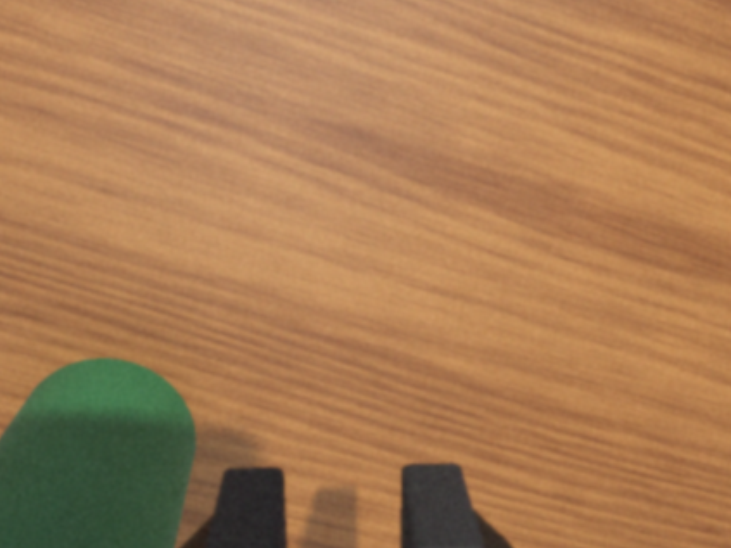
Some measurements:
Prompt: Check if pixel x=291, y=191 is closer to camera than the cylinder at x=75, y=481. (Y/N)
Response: N

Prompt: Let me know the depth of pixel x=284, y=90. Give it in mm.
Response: Depth: 175 mm.

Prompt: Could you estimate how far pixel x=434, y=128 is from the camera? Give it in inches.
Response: The camera is 7.1 in from pixel x=434, y=128.

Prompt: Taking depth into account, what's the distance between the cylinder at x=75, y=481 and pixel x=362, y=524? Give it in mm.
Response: Somewhere around 88 mm.

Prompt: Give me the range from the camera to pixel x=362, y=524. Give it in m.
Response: Roughly 0.207 m from the viewpoint.

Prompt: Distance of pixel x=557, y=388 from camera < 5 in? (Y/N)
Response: N

